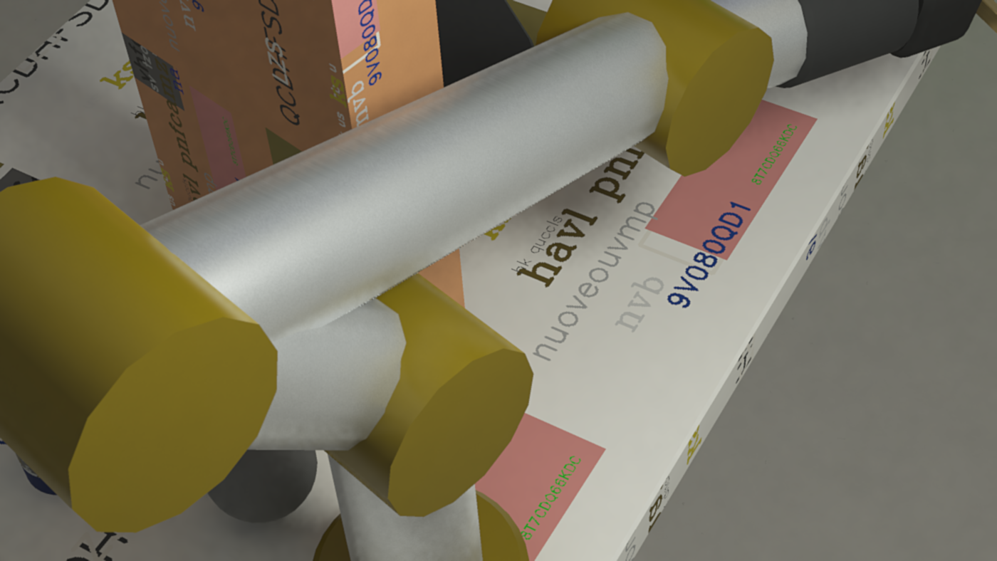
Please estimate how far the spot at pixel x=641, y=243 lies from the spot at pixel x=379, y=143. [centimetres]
roughly 35.3 cm
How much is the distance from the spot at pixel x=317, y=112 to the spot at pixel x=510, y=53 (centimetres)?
Roughly 31.5 cm in a straight line.
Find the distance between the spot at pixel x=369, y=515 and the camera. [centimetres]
Around 68.2 cm.
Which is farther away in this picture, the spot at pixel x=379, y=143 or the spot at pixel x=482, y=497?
The farther one is the spot at pixel x=482, y=497.
